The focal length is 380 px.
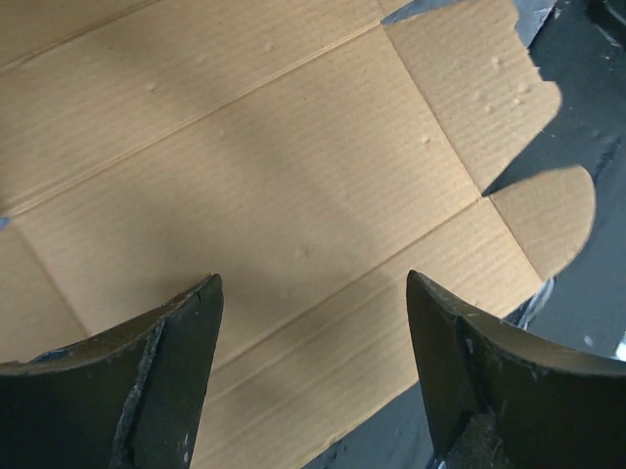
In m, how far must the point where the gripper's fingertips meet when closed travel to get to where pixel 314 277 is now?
0.012

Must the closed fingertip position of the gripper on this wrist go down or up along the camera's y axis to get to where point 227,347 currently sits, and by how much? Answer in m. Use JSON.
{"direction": "down", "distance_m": 0.025}

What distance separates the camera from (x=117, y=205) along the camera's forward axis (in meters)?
0.148

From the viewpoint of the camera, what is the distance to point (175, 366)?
0.328ft

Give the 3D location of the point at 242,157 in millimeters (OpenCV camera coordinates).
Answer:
(-32, -32, 158)

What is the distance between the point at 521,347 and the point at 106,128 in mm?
157

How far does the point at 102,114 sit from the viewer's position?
148 millimetres

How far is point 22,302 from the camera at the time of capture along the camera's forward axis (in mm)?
140

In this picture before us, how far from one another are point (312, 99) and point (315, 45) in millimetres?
24

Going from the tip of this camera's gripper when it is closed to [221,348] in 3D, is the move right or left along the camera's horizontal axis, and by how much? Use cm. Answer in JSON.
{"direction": "left", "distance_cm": 3.7}

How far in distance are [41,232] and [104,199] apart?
0.082ft

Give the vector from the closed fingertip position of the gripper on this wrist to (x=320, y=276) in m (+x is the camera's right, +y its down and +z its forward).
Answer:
(0.003, -0.002, 0.012)

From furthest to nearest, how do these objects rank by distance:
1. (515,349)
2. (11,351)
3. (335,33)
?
(335,33)
(11,351)
(515,349)

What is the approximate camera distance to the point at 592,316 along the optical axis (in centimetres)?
18.0

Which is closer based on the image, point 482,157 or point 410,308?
point 410,308

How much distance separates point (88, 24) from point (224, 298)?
4.72 inches

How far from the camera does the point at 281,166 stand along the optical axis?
0.161 m

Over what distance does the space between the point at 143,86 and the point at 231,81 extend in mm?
34

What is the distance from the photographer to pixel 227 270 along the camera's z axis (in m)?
0.155

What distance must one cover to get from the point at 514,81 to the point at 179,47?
0.501 ft

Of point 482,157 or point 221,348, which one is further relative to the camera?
point 482,157

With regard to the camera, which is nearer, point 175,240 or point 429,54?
point 175,240

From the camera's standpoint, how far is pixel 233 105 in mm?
157

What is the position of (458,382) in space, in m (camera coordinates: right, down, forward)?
(0.035, 0.037, 0.096)

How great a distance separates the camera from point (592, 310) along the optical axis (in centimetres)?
18.0

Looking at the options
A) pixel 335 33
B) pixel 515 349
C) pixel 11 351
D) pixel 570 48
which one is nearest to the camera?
pixel 515 349

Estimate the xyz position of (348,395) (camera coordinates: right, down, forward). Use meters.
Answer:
(0.012, 0.067, 0.161)
